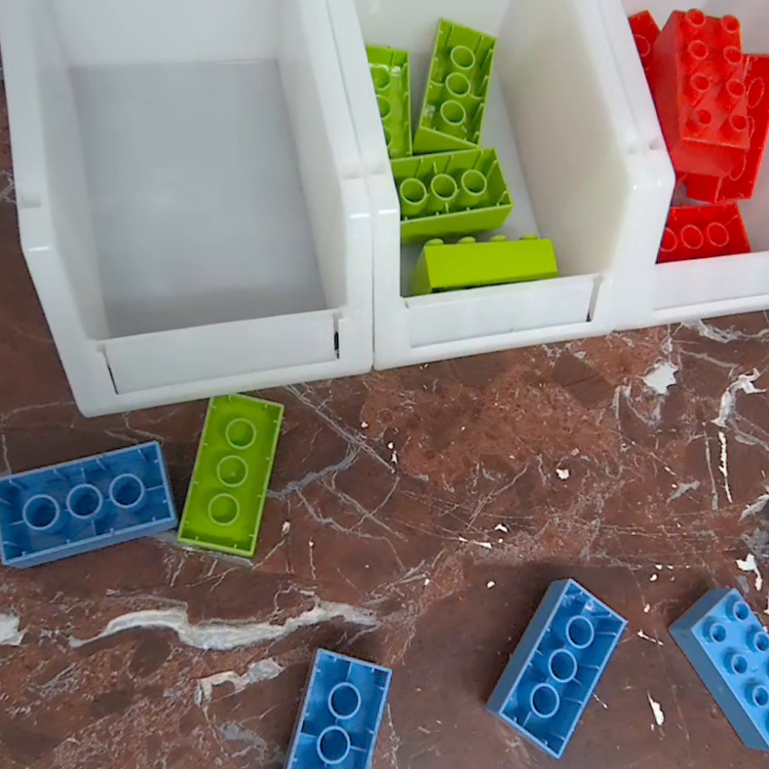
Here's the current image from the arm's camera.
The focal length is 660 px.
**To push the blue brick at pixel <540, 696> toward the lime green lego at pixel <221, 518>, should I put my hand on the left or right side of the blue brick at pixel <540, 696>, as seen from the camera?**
right

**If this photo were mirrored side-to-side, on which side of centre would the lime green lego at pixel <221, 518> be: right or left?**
right

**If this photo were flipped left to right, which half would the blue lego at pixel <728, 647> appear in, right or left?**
left

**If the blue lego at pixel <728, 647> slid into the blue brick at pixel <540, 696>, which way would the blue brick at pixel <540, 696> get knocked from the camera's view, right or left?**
left

